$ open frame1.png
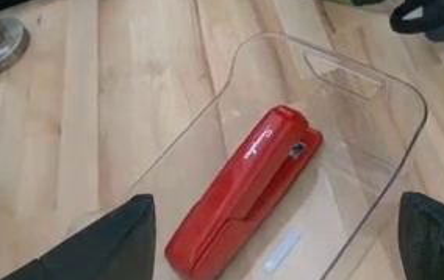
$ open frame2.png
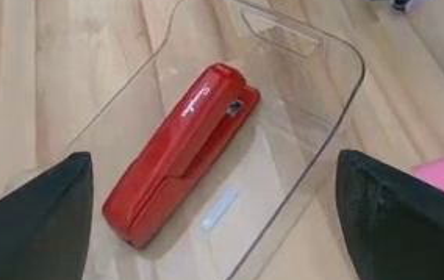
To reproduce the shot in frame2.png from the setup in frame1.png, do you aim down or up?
down

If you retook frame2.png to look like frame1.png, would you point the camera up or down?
up

